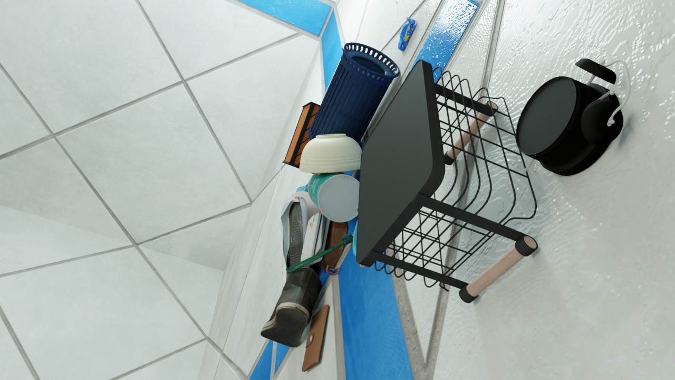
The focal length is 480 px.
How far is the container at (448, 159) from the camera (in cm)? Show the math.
Edge pixels: (464, 79), (464, 302)
Physical size across the line of sight: about 25.8 cm
Apparent size = 302 - 79 = 223 px
Distance = focal length * physical size / apparent size = 480 * 25.8 / 223 = 55.5 cm
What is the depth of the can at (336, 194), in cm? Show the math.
Edge pixels: (307, 189), (359, 189)
Physical size across the line of sight: about 11.5 cm
Apparent size = 359 - 307 = 52 px
Distance = focal length * physical size / apparent size = 480 * 11.5 / 52 = 106.2 cm
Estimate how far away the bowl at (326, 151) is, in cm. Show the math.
Edge pixels: (301, 155), (361, 151)
Physical size across the line of sight: about 13.5 cm
Apparent size = sqrt((361 - 301)^2 + (155 - 151)^2) = 60 px
Distance = focal length * physical size / apparent size = 480 * 13.5 / 60 = 108.0 cm
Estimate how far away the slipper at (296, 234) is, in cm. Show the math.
Edge pixels: (310, 200), (286, 268)
Physical size across the line of sight: about 17.9 cm
Apparent size = sqrt((310 - 286)^2 + (268 - 200)^2) = 72 px
Distance = focal length * physical size / apparent size = 480 * 17.9 / 72 = 119.3 cm
